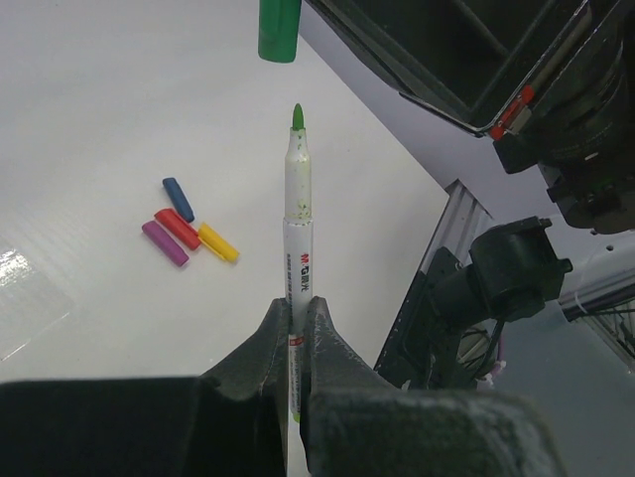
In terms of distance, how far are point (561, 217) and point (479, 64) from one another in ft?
2.02

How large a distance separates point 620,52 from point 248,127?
0.35 metres

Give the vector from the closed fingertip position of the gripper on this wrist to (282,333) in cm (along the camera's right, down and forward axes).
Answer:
(-0.3, 0.1, -4.0)

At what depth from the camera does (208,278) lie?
1.036 feet

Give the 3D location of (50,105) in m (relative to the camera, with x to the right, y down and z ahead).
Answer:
(-0.219, -0.109, 0.306)

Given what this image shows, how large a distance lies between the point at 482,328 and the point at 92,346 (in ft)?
1.47

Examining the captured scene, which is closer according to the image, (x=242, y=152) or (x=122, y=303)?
(x=122, y=303)

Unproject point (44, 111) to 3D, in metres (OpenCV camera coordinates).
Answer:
(-0.219, -0.102, 0.300)

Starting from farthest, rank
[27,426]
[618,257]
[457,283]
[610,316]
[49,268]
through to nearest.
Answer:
[610,316] → [618,257] → [457,283] → [49,268] → [27,426]

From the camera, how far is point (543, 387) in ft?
1.75

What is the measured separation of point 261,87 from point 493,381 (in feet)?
1.52

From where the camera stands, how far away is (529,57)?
127 mm

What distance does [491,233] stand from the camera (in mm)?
392

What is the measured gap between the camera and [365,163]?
21.45 inches

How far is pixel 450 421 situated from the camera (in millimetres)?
33

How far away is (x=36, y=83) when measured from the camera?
30.9 cm

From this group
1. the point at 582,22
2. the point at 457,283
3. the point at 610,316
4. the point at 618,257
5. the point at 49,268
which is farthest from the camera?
the point at 610,316

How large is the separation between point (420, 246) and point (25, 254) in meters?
0.43

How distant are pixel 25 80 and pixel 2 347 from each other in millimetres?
213

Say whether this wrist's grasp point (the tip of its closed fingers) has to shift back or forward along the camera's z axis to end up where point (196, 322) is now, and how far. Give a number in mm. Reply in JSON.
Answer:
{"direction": "forward", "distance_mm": 143}

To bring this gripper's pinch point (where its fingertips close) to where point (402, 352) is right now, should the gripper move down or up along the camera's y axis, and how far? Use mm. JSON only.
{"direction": "down", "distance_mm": 89}

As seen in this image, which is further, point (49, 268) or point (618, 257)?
point (618, 257)

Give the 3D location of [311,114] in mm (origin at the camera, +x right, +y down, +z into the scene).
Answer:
(-16, -173, 524)

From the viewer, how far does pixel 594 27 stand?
5.01 inches

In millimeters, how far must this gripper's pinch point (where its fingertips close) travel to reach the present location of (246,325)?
181

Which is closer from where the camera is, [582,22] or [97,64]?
[582,22]

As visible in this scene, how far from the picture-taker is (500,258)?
37.6 centimetres
